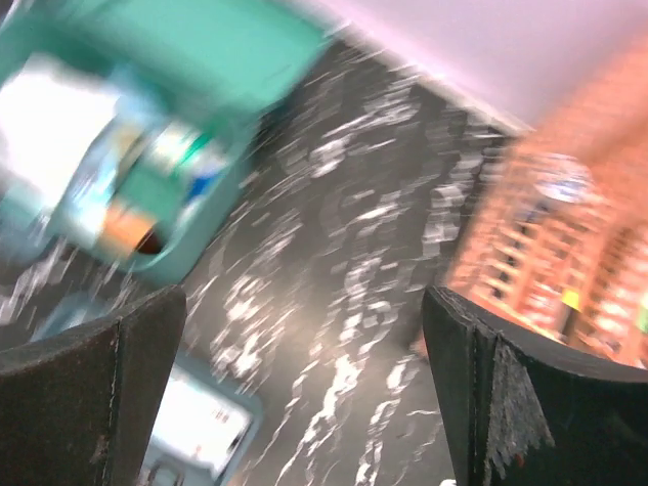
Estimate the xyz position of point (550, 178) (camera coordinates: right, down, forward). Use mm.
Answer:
(255, -73, 451)

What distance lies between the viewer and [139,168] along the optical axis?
0.442m

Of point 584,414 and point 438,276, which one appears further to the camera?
point 438,276

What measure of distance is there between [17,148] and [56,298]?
0.485 ft

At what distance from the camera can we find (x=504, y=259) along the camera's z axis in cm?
49.5

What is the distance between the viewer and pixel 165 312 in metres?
0.127

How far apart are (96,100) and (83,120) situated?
2.5cm

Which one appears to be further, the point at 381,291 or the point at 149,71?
the point at 381,291

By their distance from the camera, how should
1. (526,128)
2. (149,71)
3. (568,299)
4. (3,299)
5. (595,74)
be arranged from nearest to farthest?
(149,71) → (3,299) → (595,74) → (568,299) → (526,128)

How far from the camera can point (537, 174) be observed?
0.449 meters

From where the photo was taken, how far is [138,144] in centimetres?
41.4

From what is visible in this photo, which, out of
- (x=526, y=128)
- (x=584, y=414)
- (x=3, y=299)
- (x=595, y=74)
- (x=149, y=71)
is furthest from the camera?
(x=526, y=128)

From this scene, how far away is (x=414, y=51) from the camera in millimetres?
544

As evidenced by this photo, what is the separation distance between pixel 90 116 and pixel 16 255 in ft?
0.551

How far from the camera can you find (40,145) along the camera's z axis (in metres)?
0.341

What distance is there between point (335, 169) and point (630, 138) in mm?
319

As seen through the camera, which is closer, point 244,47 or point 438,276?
point 244,47

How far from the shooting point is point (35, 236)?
1.083ft

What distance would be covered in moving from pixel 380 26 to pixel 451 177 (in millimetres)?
226

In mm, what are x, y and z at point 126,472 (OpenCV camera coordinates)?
(-50, 58, 101)

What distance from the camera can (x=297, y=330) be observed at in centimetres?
43.1

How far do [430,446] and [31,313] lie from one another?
16.81 inches

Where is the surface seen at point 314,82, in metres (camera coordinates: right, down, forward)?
(-0.012, -0.207, 0.520)
